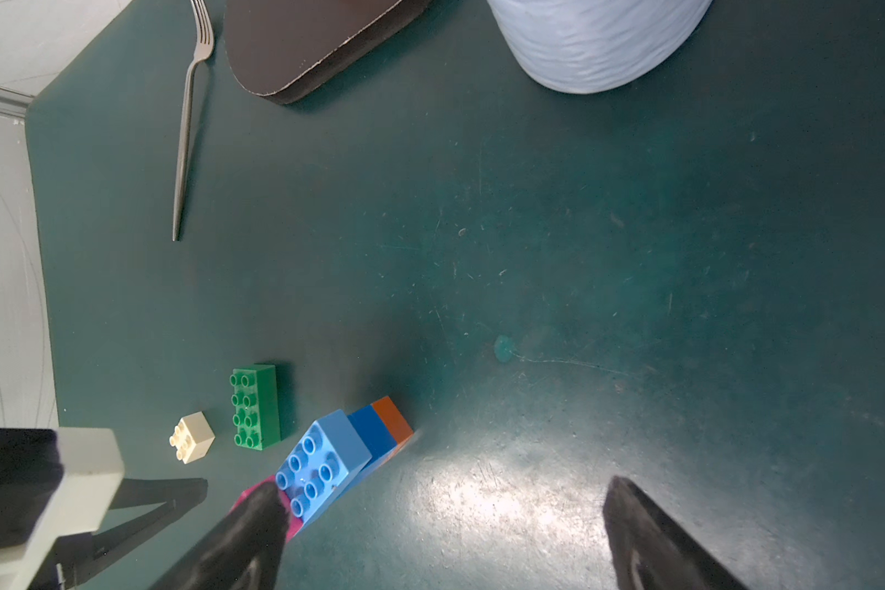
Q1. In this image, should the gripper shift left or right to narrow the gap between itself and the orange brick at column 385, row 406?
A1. left

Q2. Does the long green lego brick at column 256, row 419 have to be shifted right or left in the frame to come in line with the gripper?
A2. right

